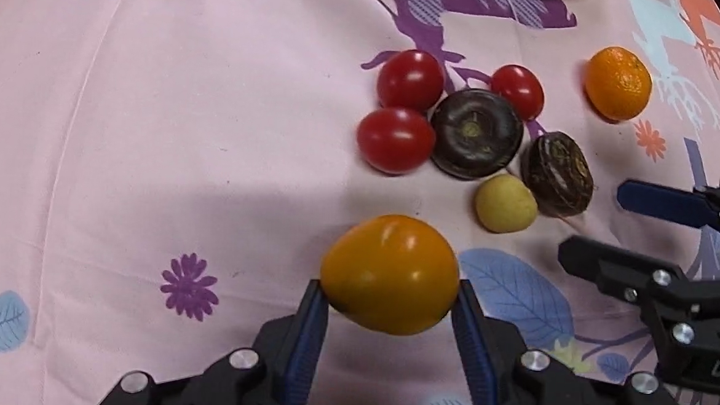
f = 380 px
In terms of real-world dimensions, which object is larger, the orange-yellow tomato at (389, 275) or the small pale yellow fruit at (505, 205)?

The orange-yellow tomato.

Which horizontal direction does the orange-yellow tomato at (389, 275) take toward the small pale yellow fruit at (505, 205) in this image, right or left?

Right.

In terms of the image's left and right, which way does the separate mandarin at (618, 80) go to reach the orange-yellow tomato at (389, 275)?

Left.

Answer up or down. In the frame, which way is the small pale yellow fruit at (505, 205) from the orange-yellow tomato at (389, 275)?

Up.

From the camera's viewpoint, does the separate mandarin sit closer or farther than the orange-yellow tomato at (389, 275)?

Farther.

